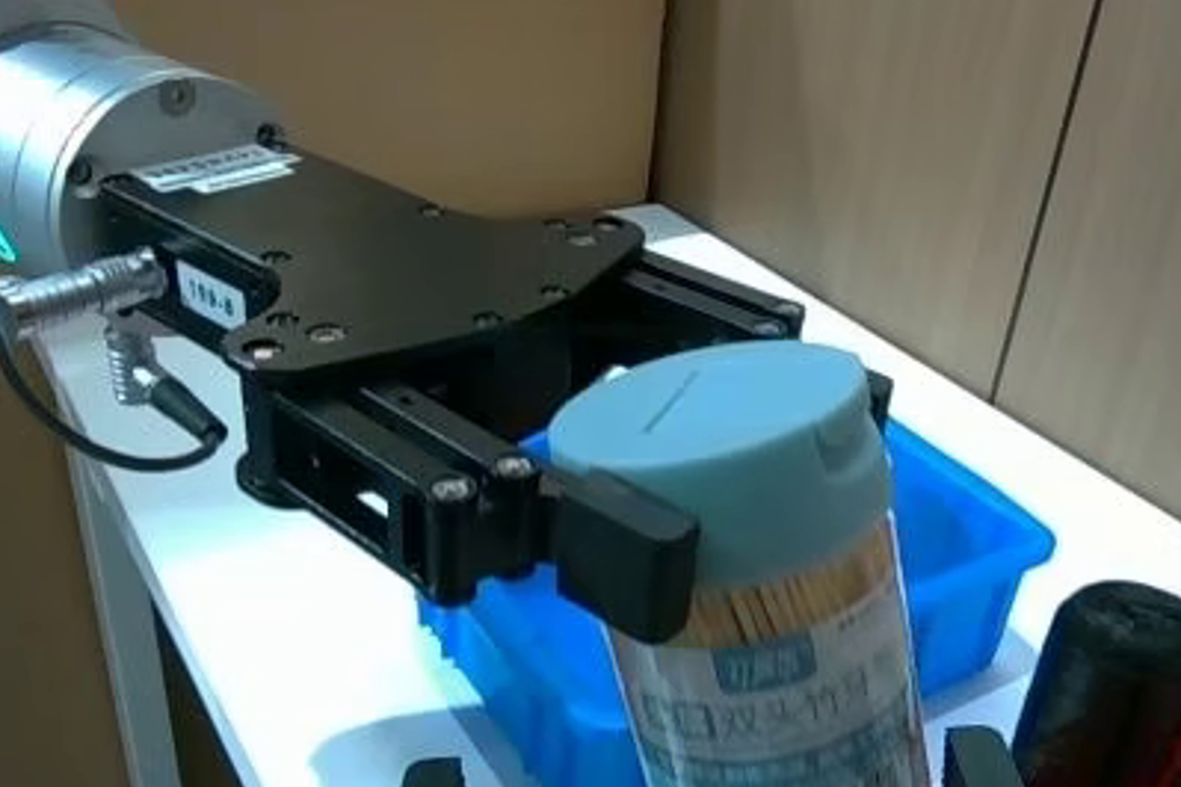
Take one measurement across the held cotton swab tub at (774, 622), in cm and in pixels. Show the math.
Physical span ≈ 4.4 cm
Opposite edges: (617, 668), (903, 594)
Apparent span = √((903 − 617)² + (668 − 594)²) = 295 px
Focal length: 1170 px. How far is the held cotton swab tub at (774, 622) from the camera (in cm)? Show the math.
Depth = focal length × physical span ÷ apparent span = 1170 × 4.4 ÷ 295 = 17.5 cm
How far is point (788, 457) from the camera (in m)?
0.16
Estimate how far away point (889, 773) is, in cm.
17.8
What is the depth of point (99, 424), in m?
0.64
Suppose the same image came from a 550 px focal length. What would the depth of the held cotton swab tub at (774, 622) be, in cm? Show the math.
Depth = focal length × physical span ÷ apparent span = 550 × 4.4 ÷ 295 = 8.2 cm
